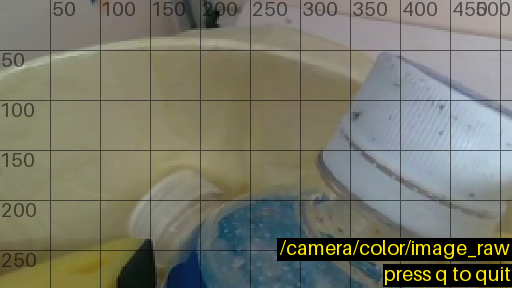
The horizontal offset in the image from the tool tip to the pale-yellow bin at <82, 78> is 3.2 inches left.
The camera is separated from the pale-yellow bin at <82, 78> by 7.2 inches.
